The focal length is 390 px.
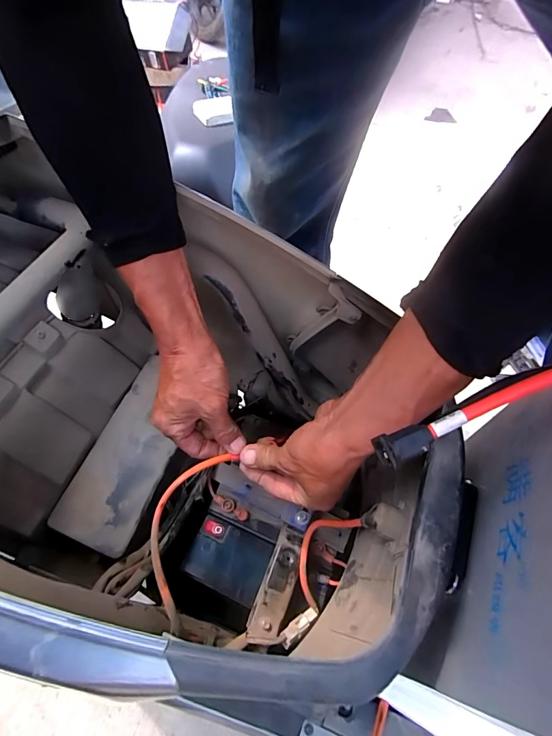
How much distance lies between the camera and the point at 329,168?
1.775 ft

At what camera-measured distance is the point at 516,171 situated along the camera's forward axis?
0.237 metres

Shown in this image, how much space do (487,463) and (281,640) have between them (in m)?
0.266

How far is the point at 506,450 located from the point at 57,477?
445mm

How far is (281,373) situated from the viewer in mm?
502

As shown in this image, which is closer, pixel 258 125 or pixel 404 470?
pixel 404 470

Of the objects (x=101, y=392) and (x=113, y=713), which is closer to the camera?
(x=101, y=392)

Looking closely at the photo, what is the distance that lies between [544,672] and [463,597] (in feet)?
0.363

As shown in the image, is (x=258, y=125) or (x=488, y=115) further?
(x=488, y=115)

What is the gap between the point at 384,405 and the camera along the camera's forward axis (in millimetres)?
287

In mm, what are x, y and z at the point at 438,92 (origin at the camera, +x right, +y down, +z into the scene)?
(714, -1207, 1705)

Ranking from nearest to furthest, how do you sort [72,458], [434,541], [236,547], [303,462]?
[434,541]
[303,462]
[72,458]
[236,547]

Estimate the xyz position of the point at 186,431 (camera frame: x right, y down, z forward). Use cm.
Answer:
(-8.6, 6.2, 37.7)

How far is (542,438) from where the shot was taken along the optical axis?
0.891 feet

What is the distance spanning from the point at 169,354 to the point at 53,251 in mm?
167

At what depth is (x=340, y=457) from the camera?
30.9 centimetres

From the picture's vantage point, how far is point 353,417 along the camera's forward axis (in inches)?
11.96

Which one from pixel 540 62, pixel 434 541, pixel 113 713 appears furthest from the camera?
pixel 540 62

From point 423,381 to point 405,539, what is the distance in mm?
152

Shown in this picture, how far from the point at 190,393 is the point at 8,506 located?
0.733 feet

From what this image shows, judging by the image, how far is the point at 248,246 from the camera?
1.308ft

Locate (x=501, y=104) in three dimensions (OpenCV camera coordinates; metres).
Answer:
(1.019, -1.192, 1.761)

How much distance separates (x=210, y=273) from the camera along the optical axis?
1.371 feet
